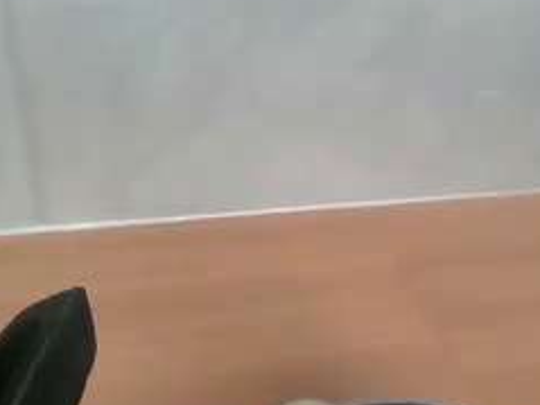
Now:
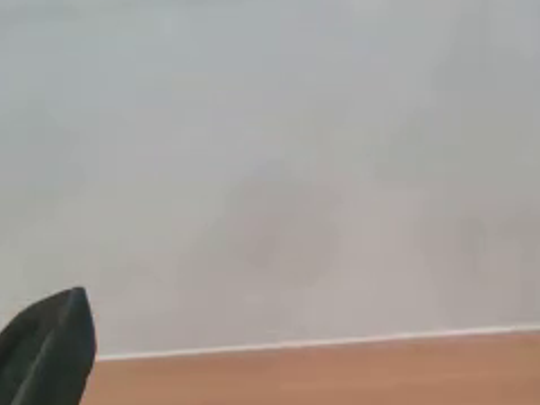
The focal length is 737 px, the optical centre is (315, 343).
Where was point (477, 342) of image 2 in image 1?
[47, 237]
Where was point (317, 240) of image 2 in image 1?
out of view
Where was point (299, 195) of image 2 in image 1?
out of view
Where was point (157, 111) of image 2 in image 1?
out of view
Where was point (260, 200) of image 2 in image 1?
out of view
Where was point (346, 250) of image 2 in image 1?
out of view
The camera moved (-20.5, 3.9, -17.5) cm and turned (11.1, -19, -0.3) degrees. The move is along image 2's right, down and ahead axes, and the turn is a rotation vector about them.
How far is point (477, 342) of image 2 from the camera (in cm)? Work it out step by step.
Same point in image 1: (47, 237)
Lens distortion: small
Without the rotation = (47, 237) rotated by (-11.1, 19, 0.3) degrees = (304, 383)
Disparity in x = 304 - 477 = -173 px
Pixels from centre = 304 - 315 = -11 px
Depth = (focal length × move right - pixels from centre × move ahead) / disparity = (737 × (-20.5) - (-11) × (-17.5)) / (-173) = (-15108.5 - 192.5) / (-173) = -15301 / (-173) = 88.4 cm
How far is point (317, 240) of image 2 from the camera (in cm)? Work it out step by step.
Same point in image 1: out of view, so can't triangulate
Depth by eye ≈ 82.1 cm
